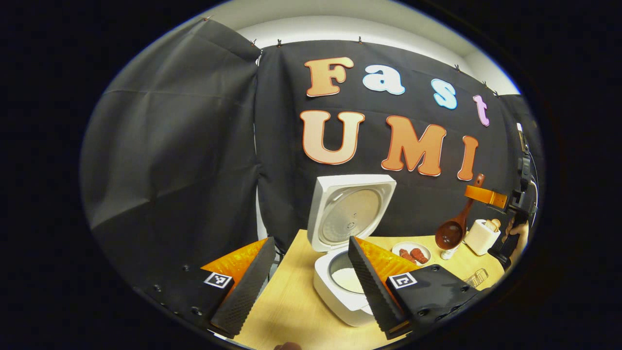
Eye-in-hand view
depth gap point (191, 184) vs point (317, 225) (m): 0.124
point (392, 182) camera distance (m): 0.376
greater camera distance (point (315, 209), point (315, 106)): point (315, 106)
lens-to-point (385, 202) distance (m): 0.409
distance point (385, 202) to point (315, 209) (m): 0.226
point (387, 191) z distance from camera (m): 0.388
